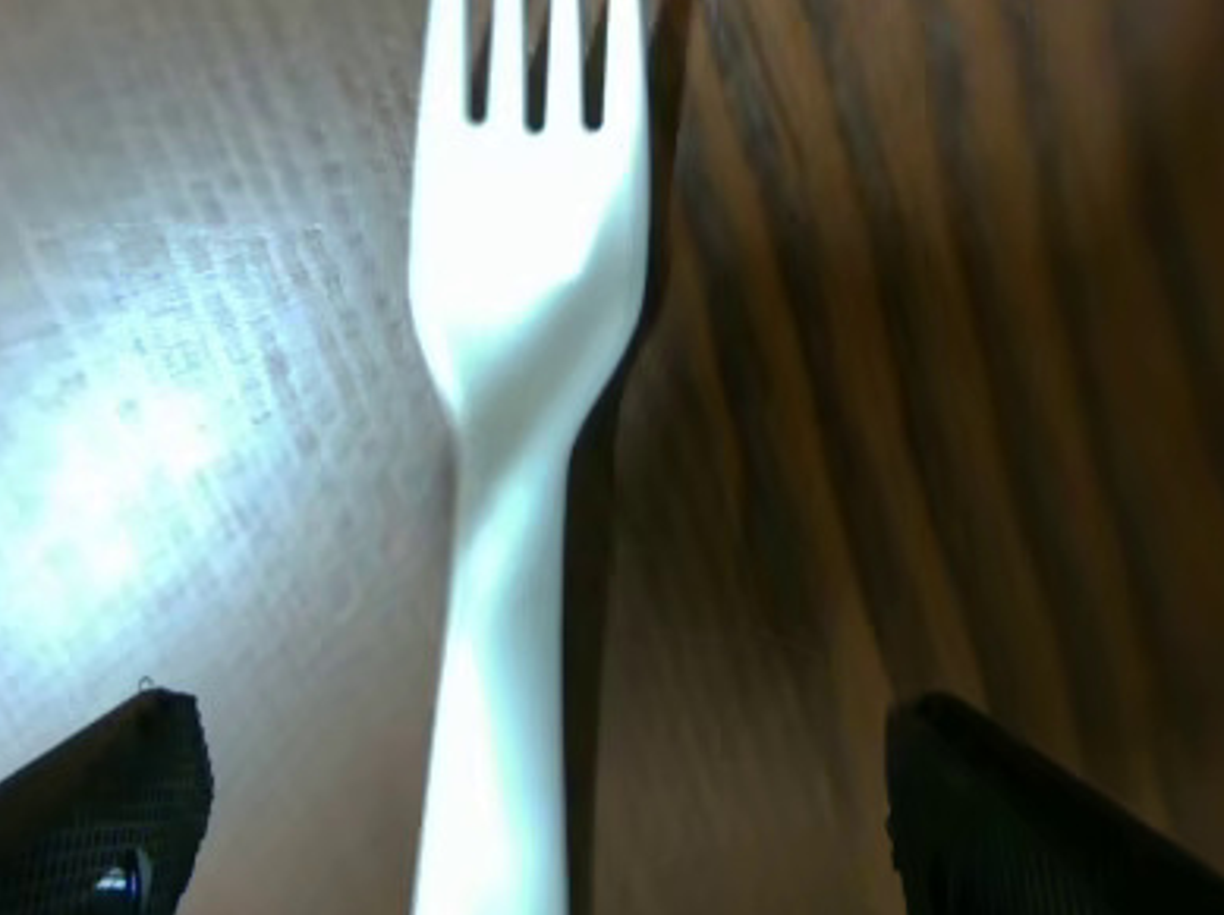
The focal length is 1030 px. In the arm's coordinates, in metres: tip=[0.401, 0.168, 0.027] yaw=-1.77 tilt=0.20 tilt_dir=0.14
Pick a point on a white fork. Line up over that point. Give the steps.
White fork: pixel (527, 196)
Spot straight below the gripper: (539, 599)
Gap right in the image ~ -0.002 m
Gap up in the image ~ 0.049 m
Image right, in the arm's axes = (cos(yaw), sin(yaw)) = (cos(-1.77), sin(-1.77)) = (-0.198, -0.980)
Image up, in the arm's axes = (-sin(yaw), cos(yaw)) = (0.980, -0.198)
Move = gap right * image right + gap up * image up = -0.002 * (-0.198, -0.980) + 0.049 * (0.980, -0.198) = (0.048, -0.008) m
Goal = tip + move = (0.401, 0.168) + (0.048, -0.008) = (0.449, 0.160) m
Distance to move = sqrt(0.048**2 + (-0.008)**2) = 0.049 m
Already lined up (within 0.02 m)? 0.049 >= 0.02, so no
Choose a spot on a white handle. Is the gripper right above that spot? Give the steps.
White handle: pixel (492, 847)
Spot straight below the gripper: (539, 599)
Gap right in the image ~ -0.006 m
Gap up in the image ~ -0.036 m
Image right, in the arm's axes = (cos(yaw), sin(yaw)) = (cos(-1.77), sin(-1.77)) = (-0.198, -0.980)
Image up, in the arm's axes = (-sin(yaw), cos(yaw)) = (0.980, -0.198)
Move = gap right * image right + gap up * image up = -0.006 * (-0.198, -0.980) + (-0.036) * (0.980, -0.198) = (-0.034, 0.013) m
Goal = tip + move = (0.401, 0.168) + (-0.034, 0.013) = (0.367, 0.181) m
Distance to move = sqrt((-0.034)**2 + 0.013**2) = 0.036 m
Lined up (within 0.02 m)? 0.036 >= 0.02, so no
